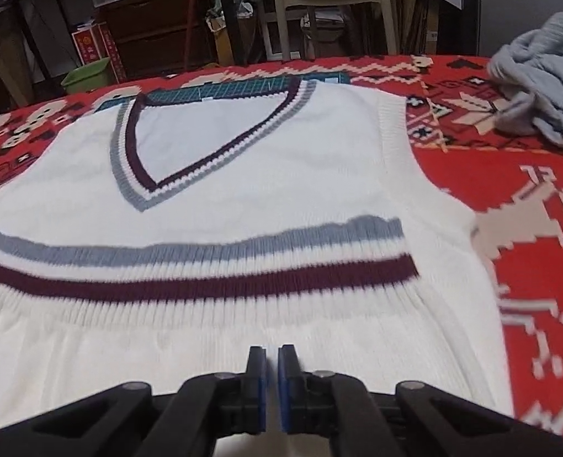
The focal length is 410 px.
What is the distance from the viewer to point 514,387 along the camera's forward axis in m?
0.150

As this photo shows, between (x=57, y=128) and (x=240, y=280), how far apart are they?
1.286 ft

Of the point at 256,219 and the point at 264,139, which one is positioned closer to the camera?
the point at 256,219

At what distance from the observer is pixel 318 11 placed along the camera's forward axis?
1.468 m

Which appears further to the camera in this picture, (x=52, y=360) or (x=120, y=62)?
(x=120, y=62)

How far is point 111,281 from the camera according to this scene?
21.6 centimetres

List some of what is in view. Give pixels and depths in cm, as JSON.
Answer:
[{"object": "chest", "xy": [185, 270], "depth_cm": 21.4}]

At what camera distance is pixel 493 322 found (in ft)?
0.547

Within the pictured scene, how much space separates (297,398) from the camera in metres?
0.096

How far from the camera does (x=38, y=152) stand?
409mm

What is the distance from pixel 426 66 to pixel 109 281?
38.9 cm

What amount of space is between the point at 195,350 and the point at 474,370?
0.406 ft

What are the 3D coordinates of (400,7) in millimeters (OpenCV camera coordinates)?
(455, -847, 1359)

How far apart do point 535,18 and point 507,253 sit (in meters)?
1.511

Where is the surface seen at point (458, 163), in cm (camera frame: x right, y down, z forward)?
(12.6, -4.8, 27.2)

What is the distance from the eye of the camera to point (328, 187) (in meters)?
0.257

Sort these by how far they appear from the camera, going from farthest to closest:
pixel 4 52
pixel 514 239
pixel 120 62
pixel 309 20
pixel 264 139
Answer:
pixel 4 52
pixel 120 62
pixel 309 20
pixel 264 139
pixel 514 239

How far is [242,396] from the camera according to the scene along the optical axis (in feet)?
0.320
